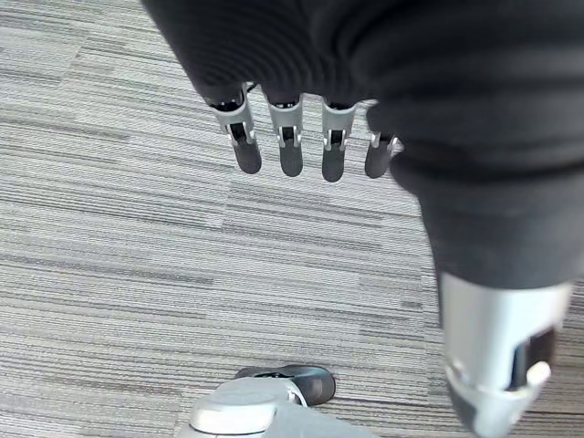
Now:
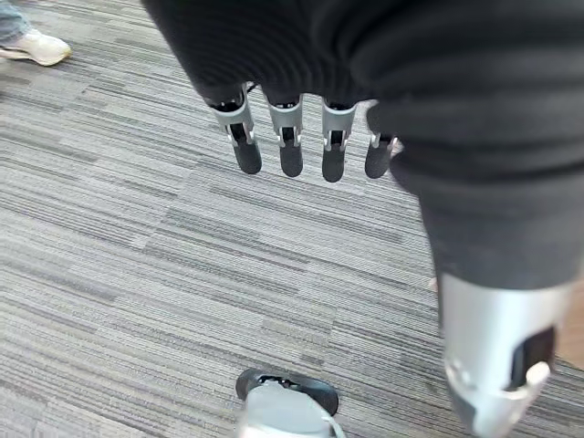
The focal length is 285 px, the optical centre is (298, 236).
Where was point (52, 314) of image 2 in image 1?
[150, 308]
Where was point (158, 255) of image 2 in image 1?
[238, 231]
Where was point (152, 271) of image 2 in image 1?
[239, 248]
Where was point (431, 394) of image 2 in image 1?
hidden
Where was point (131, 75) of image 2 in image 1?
[128, 30]
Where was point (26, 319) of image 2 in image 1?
[124, 319]
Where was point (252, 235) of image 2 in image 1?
[322, 198]
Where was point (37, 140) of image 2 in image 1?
[45, 120]
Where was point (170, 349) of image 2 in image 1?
[282, 318]
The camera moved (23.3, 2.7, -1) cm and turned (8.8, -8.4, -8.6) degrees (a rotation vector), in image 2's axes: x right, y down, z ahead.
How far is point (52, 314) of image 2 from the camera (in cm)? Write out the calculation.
In image 1: (150, 308)
Lens distortion: small
Without the rotation = (150, 308) rotated by (-8.8, 8.4, 8.6) degrees = (182, 330)
Disparity in x = 182 - 52 = 130 px
Pixels from centre = 182 - 298 = -116 px
Depth = (focal length · move right - pixels from centre · move ahead) / disparity = (285 · 23.3 - (-116) · (-1)) / 130 = (6640.5 - 116) / 130 = 6524.5 / 130 = 50.2 cm
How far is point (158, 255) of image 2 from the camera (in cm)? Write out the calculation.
In image 1: (238, 231)
Lens distortion: small
Without the rotation = (238, 231) rotated by (-8.8, 8.4, 8.6) degrees = (278, 269)
Disparity in x = 278 - 158 = 120 px
Pixels from centre = 278 - 298 = -20 px
Depth = (focal length · move right - pixels from centre · move ahead) / disparity = (285 · 23.3 - (-20) · (-1)) / 120 = (6640.5 - 20) / 120 = 6620.5 / 120 = 55.2 cm
